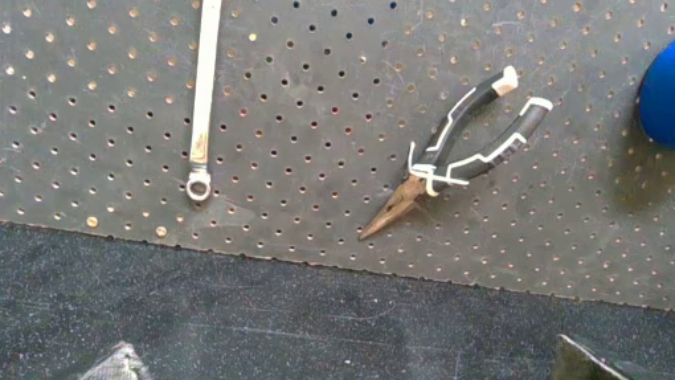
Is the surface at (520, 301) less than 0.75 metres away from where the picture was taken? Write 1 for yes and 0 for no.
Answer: 1
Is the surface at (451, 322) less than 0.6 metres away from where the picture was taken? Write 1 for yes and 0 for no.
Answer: 1
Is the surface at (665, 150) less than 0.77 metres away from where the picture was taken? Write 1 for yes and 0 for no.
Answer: 1
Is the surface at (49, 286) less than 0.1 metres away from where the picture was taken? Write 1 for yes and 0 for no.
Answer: 0
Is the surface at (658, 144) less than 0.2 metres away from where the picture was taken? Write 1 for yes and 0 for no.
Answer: 0
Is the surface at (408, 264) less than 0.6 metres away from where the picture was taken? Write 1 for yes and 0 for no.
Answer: 1
